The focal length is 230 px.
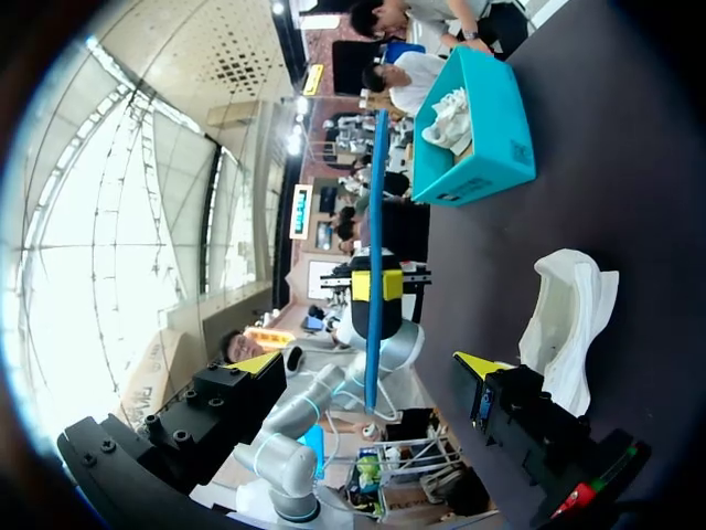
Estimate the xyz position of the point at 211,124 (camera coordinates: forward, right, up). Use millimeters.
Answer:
(4098, -4104, 3848)

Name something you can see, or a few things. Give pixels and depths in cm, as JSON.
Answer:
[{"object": "insole", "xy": [375, 253], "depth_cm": 17.4}]

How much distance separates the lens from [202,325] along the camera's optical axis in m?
4.539

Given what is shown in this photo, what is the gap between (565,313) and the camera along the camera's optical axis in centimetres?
19.8

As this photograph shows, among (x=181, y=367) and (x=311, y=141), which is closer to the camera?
(x=181, y=367)

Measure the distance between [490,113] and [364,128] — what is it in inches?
170.26

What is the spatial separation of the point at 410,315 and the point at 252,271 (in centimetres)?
668.5

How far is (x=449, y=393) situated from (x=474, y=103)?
2.357 feet

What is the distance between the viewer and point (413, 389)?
96.6cm

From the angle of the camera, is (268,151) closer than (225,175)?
No

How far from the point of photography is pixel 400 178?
105.92 inches

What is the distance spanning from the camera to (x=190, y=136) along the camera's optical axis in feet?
12.186

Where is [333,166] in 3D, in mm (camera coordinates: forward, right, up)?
(6778, -1102, 3339)

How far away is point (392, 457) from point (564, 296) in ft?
6.964

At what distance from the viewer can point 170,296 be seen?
374.8 centimetres

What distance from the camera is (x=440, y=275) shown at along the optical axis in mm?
769

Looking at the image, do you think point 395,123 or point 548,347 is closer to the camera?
point 548,347

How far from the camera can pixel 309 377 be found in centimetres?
101.4
